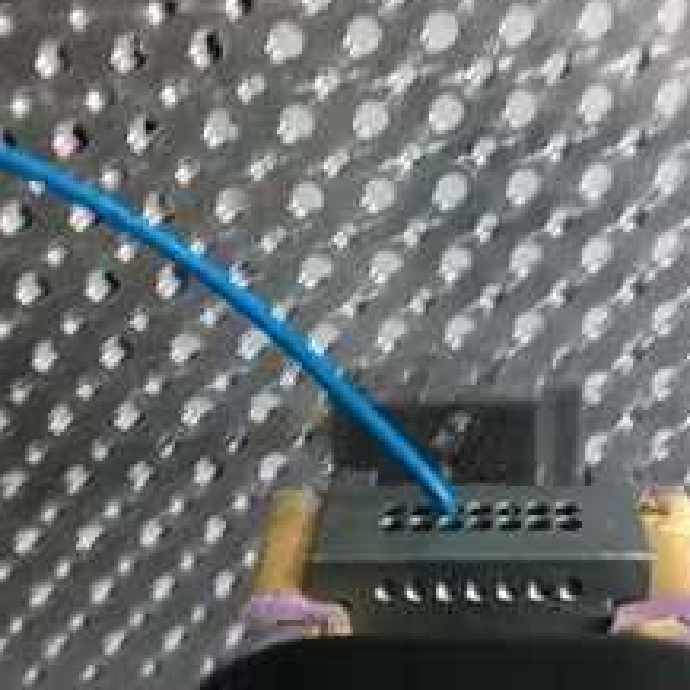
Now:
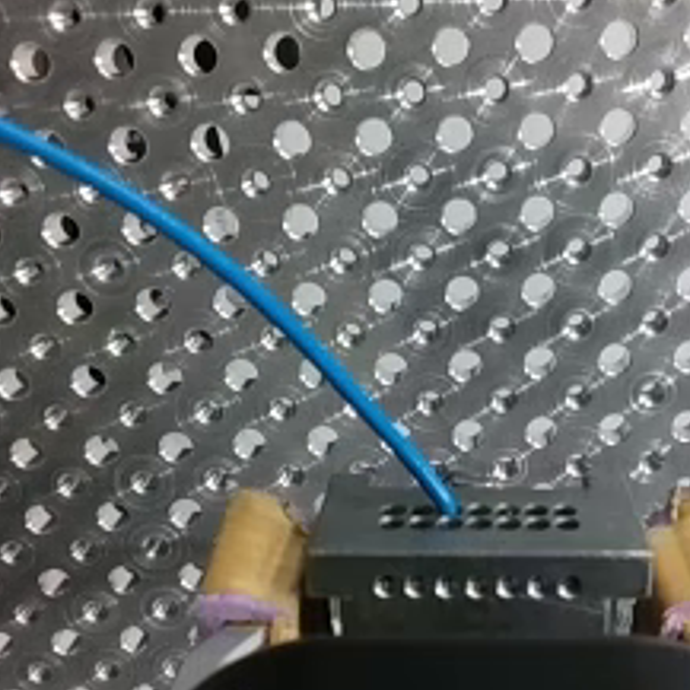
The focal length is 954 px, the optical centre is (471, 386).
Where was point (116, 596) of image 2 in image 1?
[136, 491]
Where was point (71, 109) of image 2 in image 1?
[74, 25]
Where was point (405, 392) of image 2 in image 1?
[398, 293]
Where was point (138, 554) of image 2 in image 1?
[155, 452]
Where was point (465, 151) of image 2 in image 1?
[448, 56]
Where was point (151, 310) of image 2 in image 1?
[156, 218]
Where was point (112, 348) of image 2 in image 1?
[122, 256]
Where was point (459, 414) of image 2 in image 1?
[450, 314]
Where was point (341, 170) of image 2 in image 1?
[331, 78]
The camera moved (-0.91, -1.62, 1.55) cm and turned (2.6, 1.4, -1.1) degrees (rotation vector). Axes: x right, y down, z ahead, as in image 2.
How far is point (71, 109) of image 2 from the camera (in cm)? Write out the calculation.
Same point in image 1: (74, 25)
Lens distortion: small
Corrected for the turn = (74, 25) rotated by (-2.6, -1.4, 1.1) degrees = (60, 63)
Shift in y = 63 - 109 = -46 px
Pixels from centre = 63 - 386 = -323 px
Depth = (focal length · move down - pixels from centre · move ahead) / shift = (954 · (-1.62) - (-323) · 1.55) / (-46) = (-1545.48 - (-500.65)) / (-46) = -1044.83 / (-46) = 22.7 cm
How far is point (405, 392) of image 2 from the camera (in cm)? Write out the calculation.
Same point in image 1: (398, 293)
Lens distortion: small
Corrected for the turn = (398, 293) rotated by (-2.6, -1.4, 1.1) degrees = (376, 335)
Shift in y = 335 - 392 = -57 px
Pixels from centre = 335 - 386 = -51 px
Depth = (focal length · move down - pixels from centre · move ahead) / shift = (954 · (-1.62) - (-51) · 1.55) / (-57) = (-1545.48 - (-79.05)) / (-57) = -1466.43 / (-57) = 25.7 cm
